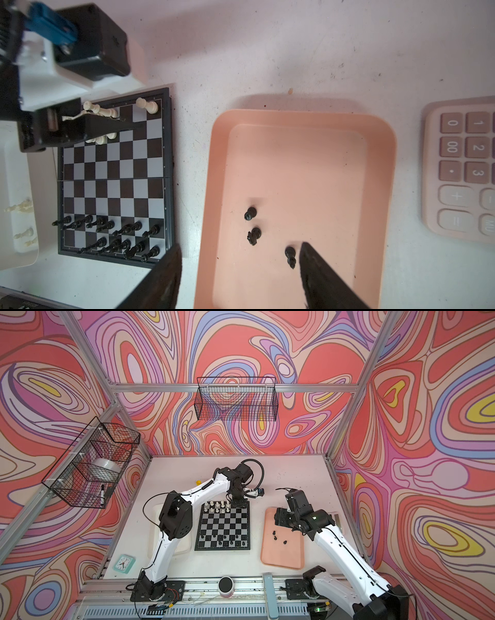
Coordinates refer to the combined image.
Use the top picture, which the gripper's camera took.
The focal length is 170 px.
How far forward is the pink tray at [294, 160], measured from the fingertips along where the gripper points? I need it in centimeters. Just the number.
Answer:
12.9
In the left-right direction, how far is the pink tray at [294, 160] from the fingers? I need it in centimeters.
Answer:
right by 7.2
